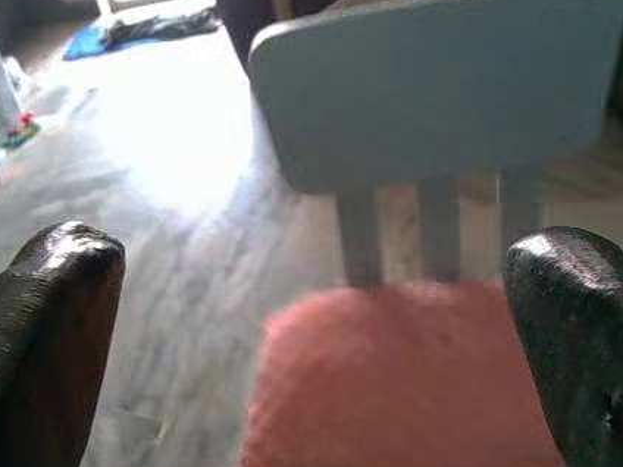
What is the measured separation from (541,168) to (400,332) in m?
0.231

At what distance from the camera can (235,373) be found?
106.0cm

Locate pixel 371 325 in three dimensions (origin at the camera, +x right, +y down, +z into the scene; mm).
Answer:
(60, 95, 626)

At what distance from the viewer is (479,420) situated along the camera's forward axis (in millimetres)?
537

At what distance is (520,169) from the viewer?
2.130 ft

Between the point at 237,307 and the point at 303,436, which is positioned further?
the point at 237,307

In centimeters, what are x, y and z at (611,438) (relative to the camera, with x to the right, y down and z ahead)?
(3.5, 2.4, 7.4)

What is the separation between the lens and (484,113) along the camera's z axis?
2.013ft

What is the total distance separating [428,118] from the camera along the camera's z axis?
61.5cm

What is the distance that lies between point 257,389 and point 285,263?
0.658 metres

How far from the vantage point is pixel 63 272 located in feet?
0.267

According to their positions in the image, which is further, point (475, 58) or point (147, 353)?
point (147, 353)

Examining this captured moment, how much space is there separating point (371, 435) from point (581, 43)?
16.36 inches

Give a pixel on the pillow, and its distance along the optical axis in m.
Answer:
(404,381), 0.571 m

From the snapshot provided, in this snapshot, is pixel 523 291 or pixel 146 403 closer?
pixel 523 291

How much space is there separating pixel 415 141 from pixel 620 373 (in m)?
0.569

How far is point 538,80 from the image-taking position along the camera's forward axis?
1.963 ft

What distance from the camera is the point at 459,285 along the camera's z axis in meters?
0.669
